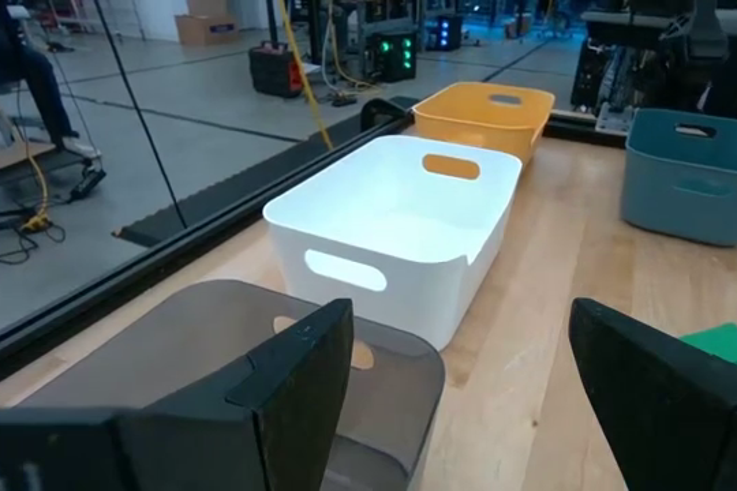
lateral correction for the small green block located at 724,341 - right
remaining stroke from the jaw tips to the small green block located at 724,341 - 0.147 m
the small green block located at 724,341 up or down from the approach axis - down
